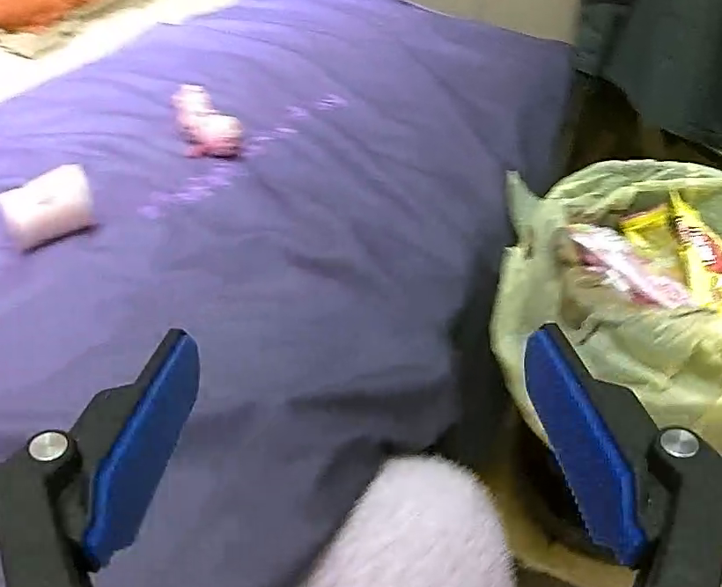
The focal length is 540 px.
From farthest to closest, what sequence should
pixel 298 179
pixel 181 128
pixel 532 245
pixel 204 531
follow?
pixel 181 128 > pixel 298 179 > pixel 532 245 > pixel 204 531

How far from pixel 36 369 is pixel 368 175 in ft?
0.977

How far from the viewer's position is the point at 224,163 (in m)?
0.463

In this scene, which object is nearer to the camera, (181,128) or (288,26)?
(181,128)

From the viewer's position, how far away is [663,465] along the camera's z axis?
7.2cm

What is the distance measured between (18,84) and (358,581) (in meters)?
0.731

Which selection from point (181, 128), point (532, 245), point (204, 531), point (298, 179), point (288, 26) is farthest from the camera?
point (288, 26)

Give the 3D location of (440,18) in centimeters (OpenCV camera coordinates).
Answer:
(13.4, -44.8, 79.8)

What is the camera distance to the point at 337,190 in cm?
43.1

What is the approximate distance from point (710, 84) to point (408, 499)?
63.9cm

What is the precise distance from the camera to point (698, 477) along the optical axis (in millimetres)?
67

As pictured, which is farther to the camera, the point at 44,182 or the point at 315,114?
the point at 315,114

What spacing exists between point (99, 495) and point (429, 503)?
224 mm

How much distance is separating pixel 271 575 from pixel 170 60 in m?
0.640

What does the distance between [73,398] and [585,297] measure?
29.8cm

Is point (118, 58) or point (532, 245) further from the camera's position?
point (118, 58)

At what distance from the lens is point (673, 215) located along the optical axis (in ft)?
1.244

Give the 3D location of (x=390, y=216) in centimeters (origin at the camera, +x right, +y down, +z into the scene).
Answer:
(2.2, -5.8, 40.6)

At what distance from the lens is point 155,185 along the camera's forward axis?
436 millimetres

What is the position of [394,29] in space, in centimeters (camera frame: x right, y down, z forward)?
(5.2, -39.4, 74.2)

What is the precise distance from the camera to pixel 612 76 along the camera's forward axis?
0.685 metres

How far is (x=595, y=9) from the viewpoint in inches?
25.36

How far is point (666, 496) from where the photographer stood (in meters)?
0.069
